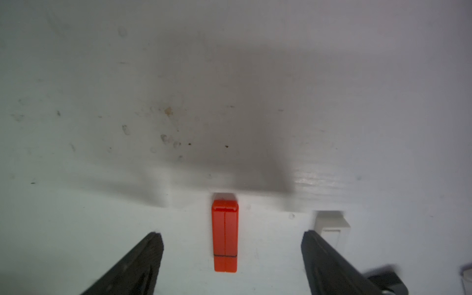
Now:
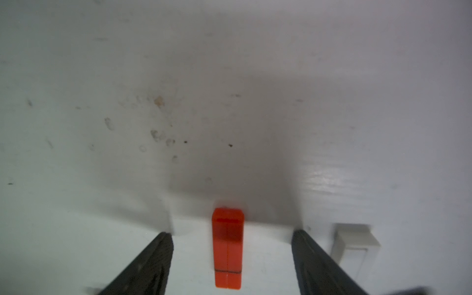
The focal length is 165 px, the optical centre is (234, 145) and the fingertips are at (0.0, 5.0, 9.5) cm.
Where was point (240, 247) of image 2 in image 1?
[235, 233]
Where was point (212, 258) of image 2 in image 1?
[211, 244]
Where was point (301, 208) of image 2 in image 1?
[286, 198]
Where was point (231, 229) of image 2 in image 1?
[228, 217]
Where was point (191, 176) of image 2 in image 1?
[193, 172]
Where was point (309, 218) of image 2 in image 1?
[293, 207]
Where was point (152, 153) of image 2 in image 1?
[161, 154]
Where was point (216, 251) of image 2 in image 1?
[215, 238]
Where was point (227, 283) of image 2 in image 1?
[224, 267]
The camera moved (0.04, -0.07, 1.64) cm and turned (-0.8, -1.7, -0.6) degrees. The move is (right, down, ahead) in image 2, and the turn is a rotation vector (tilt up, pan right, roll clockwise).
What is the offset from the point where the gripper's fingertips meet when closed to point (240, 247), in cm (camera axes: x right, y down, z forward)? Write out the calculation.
Same point in image 1: (235, 233)
Lens distortion: small
Without the rotation = (235, 233) rotated by (0.8, 1.7, 0.6) degrees = (239, 230)
Parallax in y = 230 - 247 = -17 px
Pixels from centre = 230 - 145 = 85 px
Depth = (focal length * move down - pixels from centre * move ahead) / parallax = (165 * (-0.07) - 85 * 1.64) / (-17) = (-11.55 - 139.4) / (-17) = -150.95 / (-17) = 8.9 cm
Right of the camera ~ 0.3 cm
Down from the camera ~ 5.1 cm
Offset = (right, down, depth) - fingertips = (0.3, 5.1, 8.9) - (0.0, 5.0, 9.5) = (0.3, 0.1, -0.6) cm
Between the fingers? yes
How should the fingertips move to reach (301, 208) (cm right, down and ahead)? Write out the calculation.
Same point in image 1: (286, 198)
Lens distortion: small
Without the rotation = (286, 198) rotated by (0.8, 1.7, 0.6) degrees = (291, 197)
Parallax in y = 197 - 208 = -11 px
Pixels from centre = 197 - 145 = 52 px
Depth = (focal length * move down - pixels from centre * move ahead) / parallax = (165 * (-0.07) - 52 * 1.64) / (-11) = (-11.55 - 85.28) / (-11) = -96.83 / (-11) = 8.8 cm
Right of the camera ~ 3.6 cm
Down from the camera ~ 3.2 cm
Offset = (right, down, depth) - fingertips = (3.6, 3.2, 8.8) - (0.0, 5.0, 9.5) = (3.6, -1.8, -0.7) cm
Between the fingers? no
